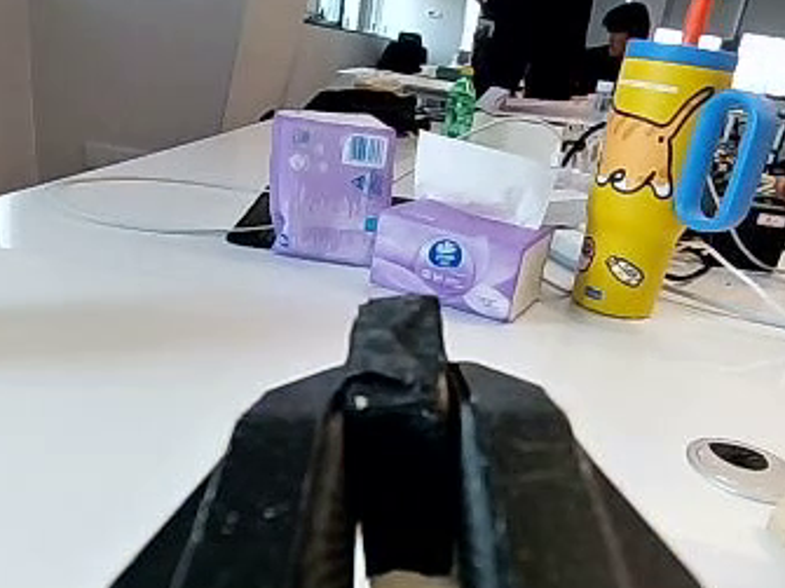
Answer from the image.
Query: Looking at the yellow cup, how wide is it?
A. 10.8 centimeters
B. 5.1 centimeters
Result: A
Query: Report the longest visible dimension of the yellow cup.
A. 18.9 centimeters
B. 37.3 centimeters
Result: A
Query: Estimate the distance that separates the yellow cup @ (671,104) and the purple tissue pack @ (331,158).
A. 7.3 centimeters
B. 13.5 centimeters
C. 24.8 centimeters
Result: C
